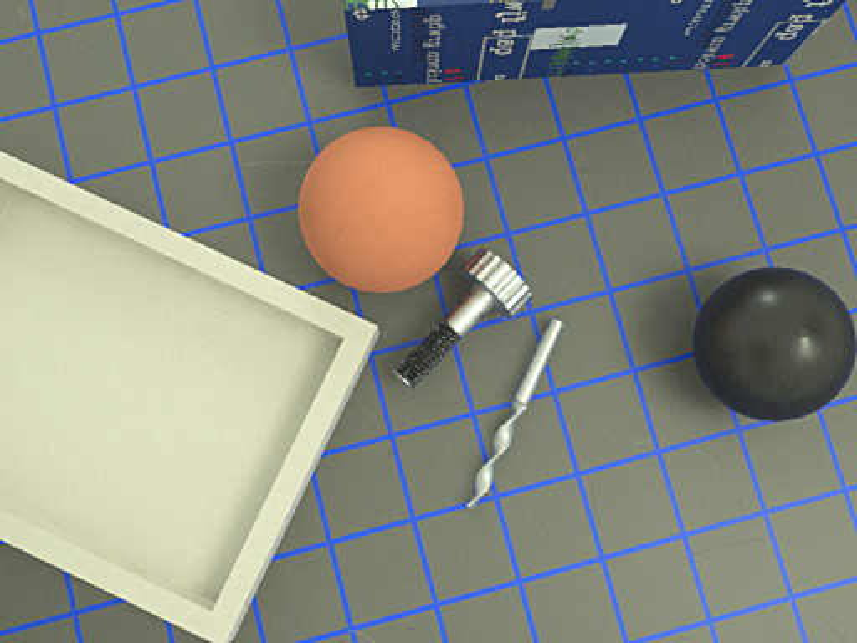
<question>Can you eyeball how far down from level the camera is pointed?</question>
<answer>81 deg.</answer>
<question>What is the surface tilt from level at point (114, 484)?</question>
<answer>0 deg.</answer>
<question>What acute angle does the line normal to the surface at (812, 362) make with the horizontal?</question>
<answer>68 deg.</answer>
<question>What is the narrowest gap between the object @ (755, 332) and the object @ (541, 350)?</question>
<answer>34 mm.</answer>
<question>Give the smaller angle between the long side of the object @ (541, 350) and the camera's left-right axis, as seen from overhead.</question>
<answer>64 deg.</answer>
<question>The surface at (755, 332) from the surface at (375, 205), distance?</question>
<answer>96 mm.</answer>
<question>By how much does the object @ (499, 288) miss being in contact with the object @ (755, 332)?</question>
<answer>43 mm.</answer>
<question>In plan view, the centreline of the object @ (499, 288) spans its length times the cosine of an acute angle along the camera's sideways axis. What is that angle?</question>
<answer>46 deg.</answer>
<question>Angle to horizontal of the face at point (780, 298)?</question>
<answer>29 deg.</answer>
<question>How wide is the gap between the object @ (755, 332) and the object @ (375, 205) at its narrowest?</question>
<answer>65 mm.</answer>
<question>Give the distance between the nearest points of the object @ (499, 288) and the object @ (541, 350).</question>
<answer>9 mm.</answer>
